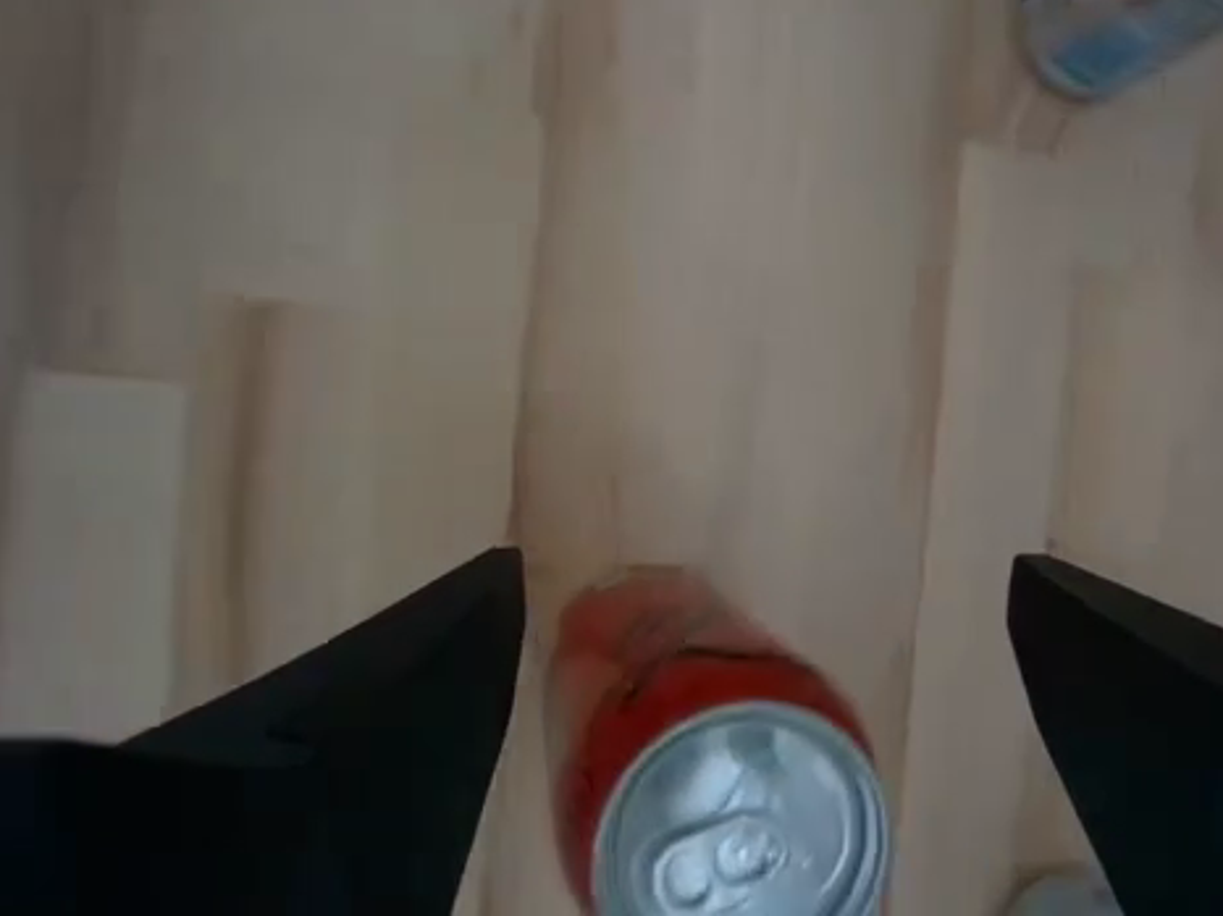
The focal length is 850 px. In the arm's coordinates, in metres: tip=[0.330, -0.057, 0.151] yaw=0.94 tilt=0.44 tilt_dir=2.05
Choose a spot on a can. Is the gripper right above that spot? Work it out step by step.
Can: at (720, 807)
Where the gripper would land: (641, 534)
Error right in the image ≈ 0.000 m
Error up in the image ≈ -0.041 m
Image right, in the arm's axes = (cos(yaw), sin(yaw)) = (cos(0.94), sin(0.94)) = (0.590, 0.808)
Image up, in the arm's axes = (-sin(yaw), cos(yaw)) = (-0.808, 0.590)
Move = error right × image right + error up × image up = 0.000 × (0.590, 0.808) + (-0.041) × (-0.808, 0.590) = (0.033, -0.024) m
Target = tip + move = (0.330, -0.057) + (0.033, -0.024) = (0.363, -0.081) m
Length of the move = √(0.033² + (-0.024)²) = 0.041 m
Lined up (within 0.02 m)? 0.041 ≥ 0.02, so no
